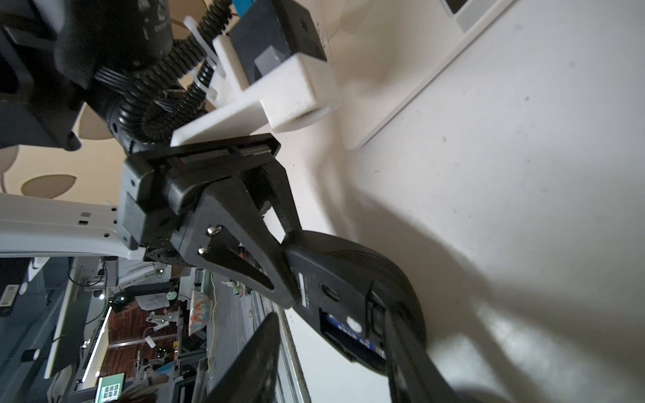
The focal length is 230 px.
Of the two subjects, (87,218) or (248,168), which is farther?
(87,218)

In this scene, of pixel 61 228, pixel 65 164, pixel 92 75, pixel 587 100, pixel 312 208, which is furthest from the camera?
pixel 65 164

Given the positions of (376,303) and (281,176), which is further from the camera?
(281,176)

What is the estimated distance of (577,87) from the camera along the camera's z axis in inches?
2.66

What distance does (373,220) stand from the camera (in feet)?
0.47

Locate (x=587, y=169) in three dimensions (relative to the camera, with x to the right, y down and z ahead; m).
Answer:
(0.076, -0.008, 0.065)

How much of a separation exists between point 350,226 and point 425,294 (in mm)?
63

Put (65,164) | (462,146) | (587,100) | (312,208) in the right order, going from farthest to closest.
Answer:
(65,164), (312,208), (462,146), (587,100)

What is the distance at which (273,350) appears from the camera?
0.277 ft

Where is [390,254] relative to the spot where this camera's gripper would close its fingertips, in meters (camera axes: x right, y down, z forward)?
(0.038, -0.021, 0.035)

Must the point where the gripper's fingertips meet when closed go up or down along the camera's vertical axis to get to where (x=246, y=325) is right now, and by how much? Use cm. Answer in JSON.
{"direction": "down", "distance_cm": 14.4}

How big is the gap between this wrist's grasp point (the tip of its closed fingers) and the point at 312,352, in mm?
116

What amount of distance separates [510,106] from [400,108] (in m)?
0.05

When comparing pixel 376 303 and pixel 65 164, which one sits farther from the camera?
pixel 65 164

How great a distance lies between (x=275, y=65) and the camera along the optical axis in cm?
9.7

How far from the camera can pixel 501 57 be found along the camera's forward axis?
3.35 inches

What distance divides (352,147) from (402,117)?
0.04 m

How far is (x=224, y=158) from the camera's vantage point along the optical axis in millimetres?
141

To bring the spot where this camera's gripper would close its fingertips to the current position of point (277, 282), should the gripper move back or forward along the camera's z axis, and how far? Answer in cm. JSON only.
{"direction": "forward", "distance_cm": 4.0}

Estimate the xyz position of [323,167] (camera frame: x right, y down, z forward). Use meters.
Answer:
(-0.001, -0.026, 0.195)

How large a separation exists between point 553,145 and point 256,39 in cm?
11.7

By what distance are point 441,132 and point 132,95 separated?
15.2cm

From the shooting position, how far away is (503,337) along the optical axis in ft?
0.28

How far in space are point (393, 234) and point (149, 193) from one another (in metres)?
0.13

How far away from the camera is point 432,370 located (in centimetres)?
6.6

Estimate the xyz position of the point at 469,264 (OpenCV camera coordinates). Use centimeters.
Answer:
(6.1, 2.5, 9.4)

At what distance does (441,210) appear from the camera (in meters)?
0.10
